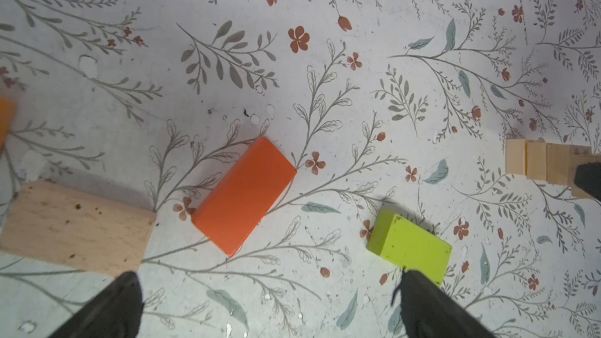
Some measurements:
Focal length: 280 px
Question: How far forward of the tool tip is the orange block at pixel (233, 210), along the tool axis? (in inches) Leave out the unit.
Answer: 2.3

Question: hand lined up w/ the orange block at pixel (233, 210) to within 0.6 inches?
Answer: No.

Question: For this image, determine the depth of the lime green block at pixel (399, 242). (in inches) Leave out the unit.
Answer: 7.5

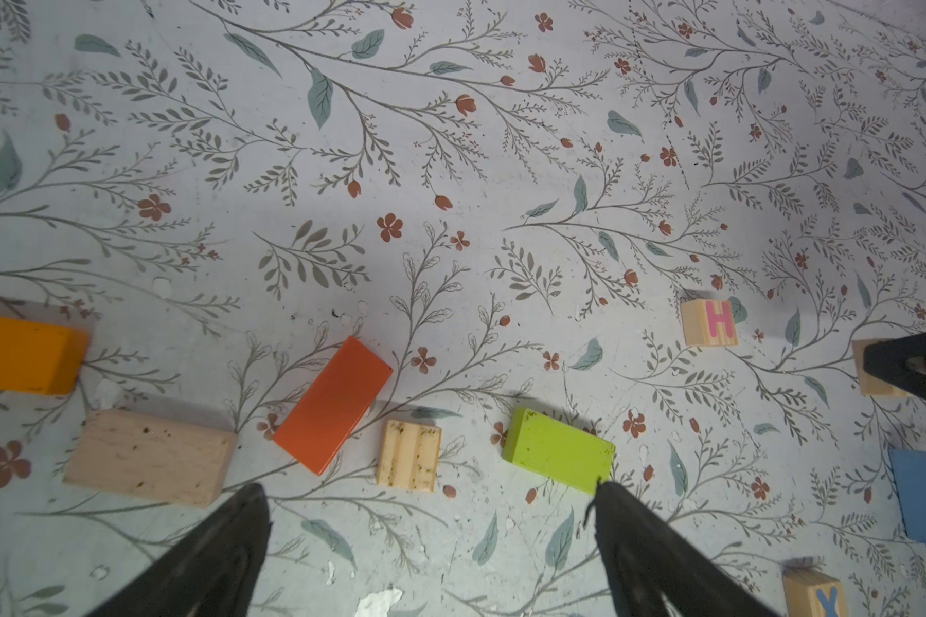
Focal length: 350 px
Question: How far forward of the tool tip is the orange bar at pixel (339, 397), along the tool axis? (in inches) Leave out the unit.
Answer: 3.1

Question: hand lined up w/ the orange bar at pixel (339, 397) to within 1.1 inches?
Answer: No.

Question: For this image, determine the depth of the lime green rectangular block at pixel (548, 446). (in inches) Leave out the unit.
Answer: 7.8

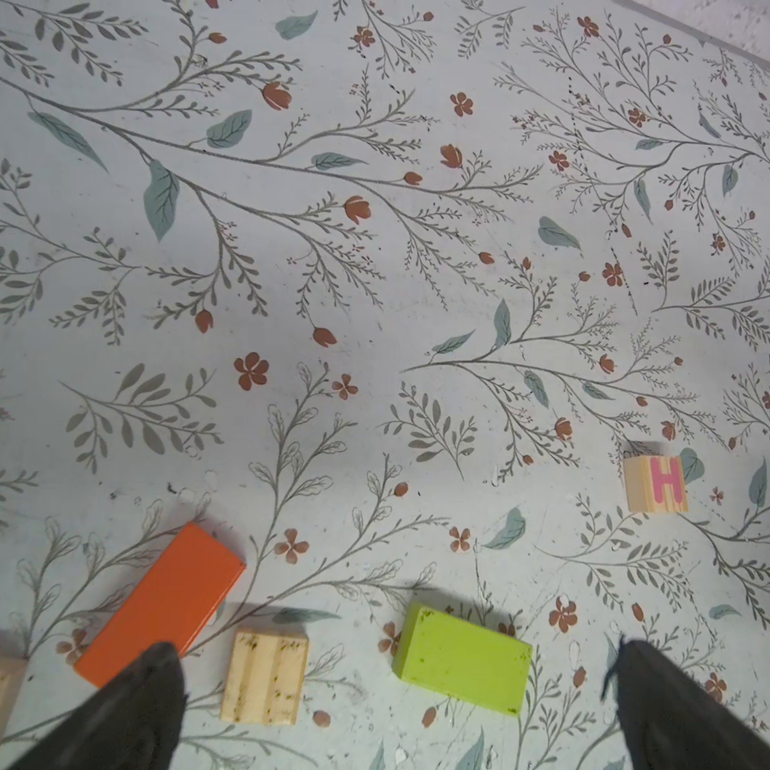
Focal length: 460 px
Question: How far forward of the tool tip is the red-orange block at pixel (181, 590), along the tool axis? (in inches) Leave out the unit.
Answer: 2.8

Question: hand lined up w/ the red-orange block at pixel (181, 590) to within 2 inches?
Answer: No.

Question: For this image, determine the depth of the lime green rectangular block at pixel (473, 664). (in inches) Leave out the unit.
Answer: 8.3

